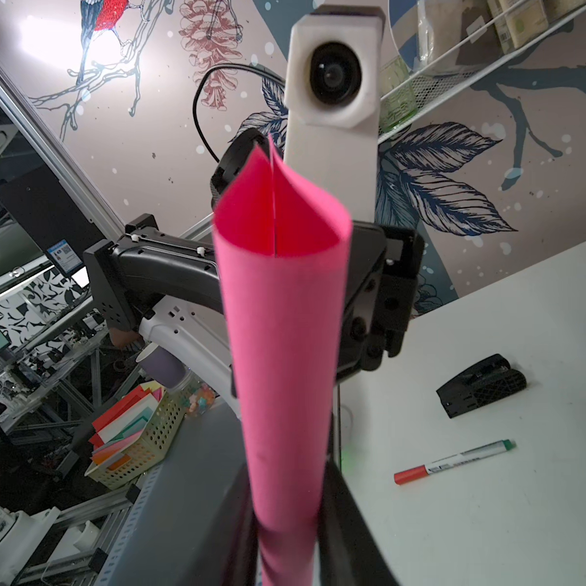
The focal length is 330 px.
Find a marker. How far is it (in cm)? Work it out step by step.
Pixel: (482, 452)
Edge pixels: (394, 480), (513, 442)
Size in the image = sqrt((513 - 394)**2 + (480 - 442)**2) = 125 px
Actual size ~ 14.4 cm
Depth = focal length * actual size / size in the image = 330 * 14.4 / 125 = 38.0 cm
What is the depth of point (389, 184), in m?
0.644
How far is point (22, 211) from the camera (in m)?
0.756
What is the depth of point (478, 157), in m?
0.603
